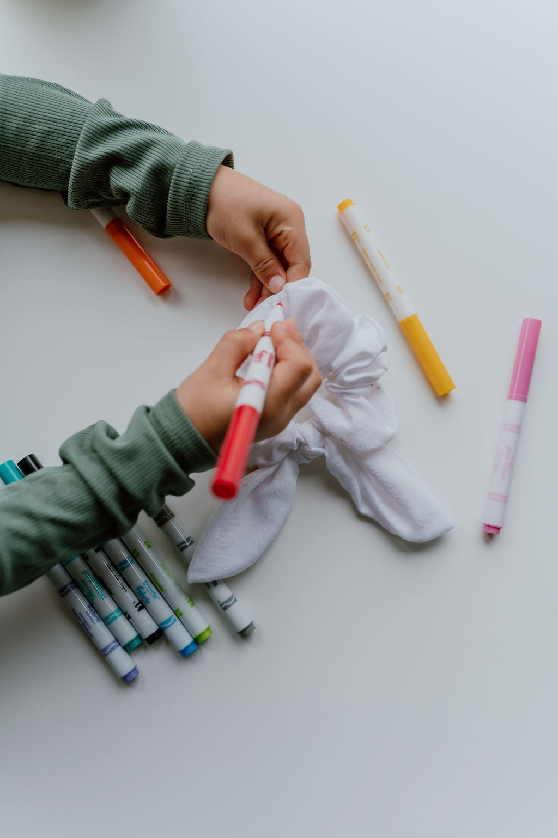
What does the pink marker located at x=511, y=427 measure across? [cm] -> 1.2 cm, roughly.
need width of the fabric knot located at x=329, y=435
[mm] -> I'd say 171 mm.
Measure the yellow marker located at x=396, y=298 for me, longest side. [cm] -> Maybe 15.0 cm.
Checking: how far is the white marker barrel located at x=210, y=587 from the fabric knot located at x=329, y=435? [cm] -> Around 12.8 cm.
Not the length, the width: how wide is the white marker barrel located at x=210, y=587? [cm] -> 1.2 cm or so.
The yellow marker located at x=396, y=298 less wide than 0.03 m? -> Yep
